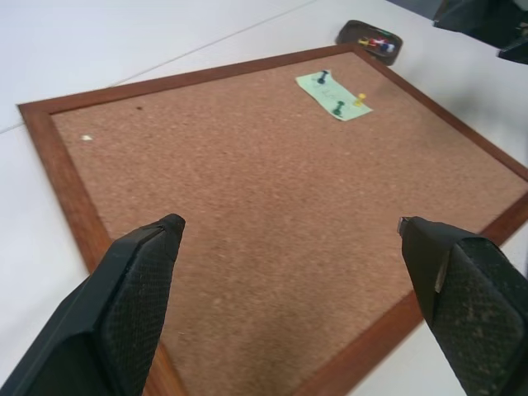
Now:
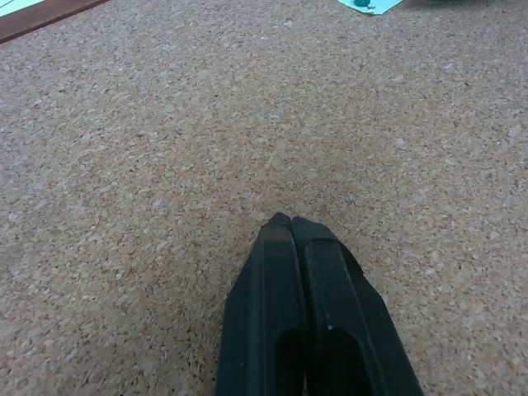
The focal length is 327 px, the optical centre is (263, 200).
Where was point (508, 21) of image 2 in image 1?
[404, 138]
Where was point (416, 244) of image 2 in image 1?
[340, 220]
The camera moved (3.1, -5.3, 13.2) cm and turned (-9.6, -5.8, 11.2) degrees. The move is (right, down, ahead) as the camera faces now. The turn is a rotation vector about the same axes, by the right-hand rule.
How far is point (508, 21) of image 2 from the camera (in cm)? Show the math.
Same point in image 1: (404, 138)
Lens distortion: small
Without the rotation = (404, 138) rotated by (9.6, 5.8, -11.2) degrees = (432, 41)
Parallax in x = 432 - 508 = -76 px
Pixels from centre = 432 - 263 = 169 px
Depth = (focal length * move right - pixels from centre * move ahead) / parallax = (327 * 3.1 - 169 * 13.2) / (-76) = (1013.7 - 2230.8) / (-76) = -1217.1 / (-76) = 16.0 cm
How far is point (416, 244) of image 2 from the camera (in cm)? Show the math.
Same point in image 1: (340, 220)
Lens distortion: small
Without the rotation = (340, 220) rotated by (9.6, 5.8, -11.2) degrees = (374, 146)
Parallax in y = 146 - 244 = -98 px
Pixels from centre = 146 - 200 = -54 px
Depth = (focal length * move down - pixels from centre * move ahead) / parallax = (327 * (-5.3) - (-54) * 13.2) / (-98) = (-1733.1 - (-712.8)) / (-98) = -1020.3 / (-98) = 10.4 cm
